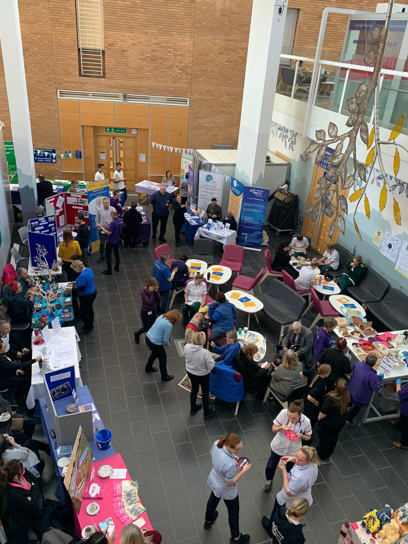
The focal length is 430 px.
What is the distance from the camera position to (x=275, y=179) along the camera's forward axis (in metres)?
13.1

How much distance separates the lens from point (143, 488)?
17.4 feet

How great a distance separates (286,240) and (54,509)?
9666 millimetres

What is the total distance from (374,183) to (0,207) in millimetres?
7988

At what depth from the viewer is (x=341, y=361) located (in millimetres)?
5964

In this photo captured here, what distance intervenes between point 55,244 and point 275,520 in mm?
6734

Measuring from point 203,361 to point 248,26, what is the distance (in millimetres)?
12017

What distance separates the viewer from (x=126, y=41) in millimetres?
13164

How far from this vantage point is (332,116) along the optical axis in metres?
10.3

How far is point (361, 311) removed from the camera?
322 inches

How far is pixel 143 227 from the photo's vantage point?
1114 cm

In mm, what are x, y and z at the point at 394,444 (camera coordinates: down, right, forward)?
(2488, 2742, 6224)

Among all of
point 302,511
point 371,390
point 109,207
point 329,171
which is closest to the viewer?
point 302,511

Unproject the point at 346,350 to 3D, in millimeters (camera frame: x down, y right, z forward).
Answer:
(1209, 2207, 6695)

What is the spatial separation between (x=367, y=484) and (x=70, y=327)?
4703 mm

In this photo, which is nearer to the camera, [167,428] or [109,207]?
[167,428]

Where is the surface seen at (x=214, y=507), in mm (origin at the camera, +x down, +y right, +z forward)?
(2553, 114, 4712)

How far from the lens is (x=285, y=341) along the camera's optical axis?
6.92 meters

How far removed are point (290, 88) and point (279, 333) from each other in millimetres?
7580

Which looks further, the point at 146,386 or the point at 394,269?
the point at 394,269

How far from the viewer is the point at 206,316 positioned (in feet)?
24.4

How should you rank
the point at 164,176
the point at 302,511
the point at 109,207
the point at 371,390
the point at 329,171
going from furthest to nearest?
the point at 164,176
the point at 109,207
the point at 329,171
the point at 371,390
the point at 302,511

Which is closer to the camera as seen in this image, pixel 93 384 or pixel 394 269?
pixel 93 384
